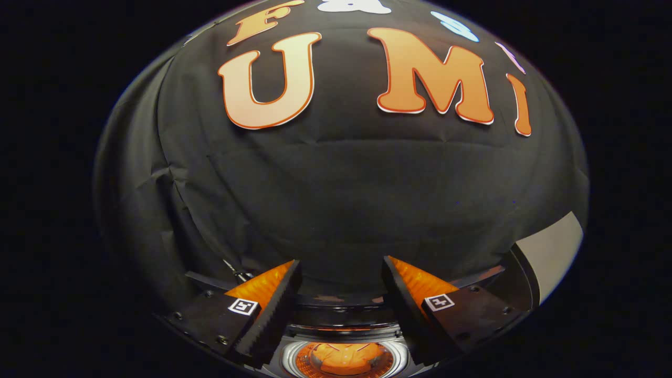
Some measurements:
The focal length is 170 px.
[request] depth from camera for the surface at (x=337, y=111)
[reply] about 0.354m
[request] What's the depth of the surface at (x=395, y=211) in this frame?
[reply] about 0.493m
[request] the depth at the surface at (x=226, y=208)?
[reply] about 0.537m
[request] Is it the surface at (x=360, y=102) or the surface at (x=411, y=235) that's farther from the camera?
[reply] the surface at (x=411, y=235)
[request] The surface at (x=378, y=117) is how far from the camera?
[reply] about 0.354m
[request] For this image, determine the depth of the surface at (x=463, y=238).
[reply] about 0.543m
